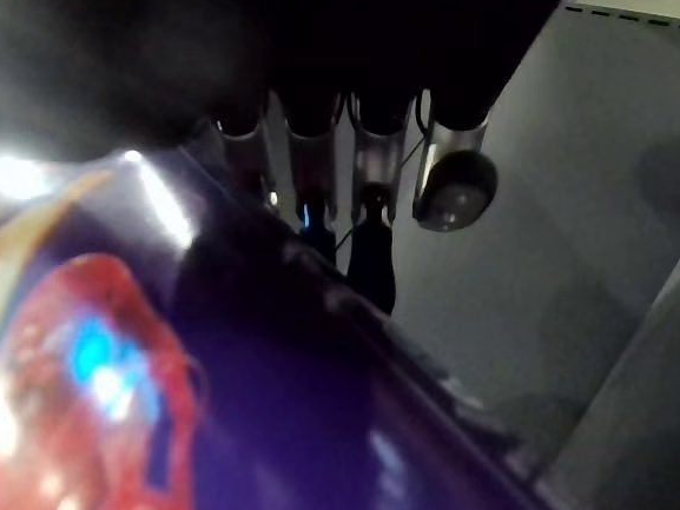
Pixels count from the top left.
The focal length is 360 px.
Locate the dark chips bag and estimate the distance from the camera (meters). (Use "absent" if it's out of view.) (251, 421), 0.058 m
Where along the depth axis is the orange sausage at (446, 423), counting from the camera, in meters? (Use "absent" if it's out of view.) absent
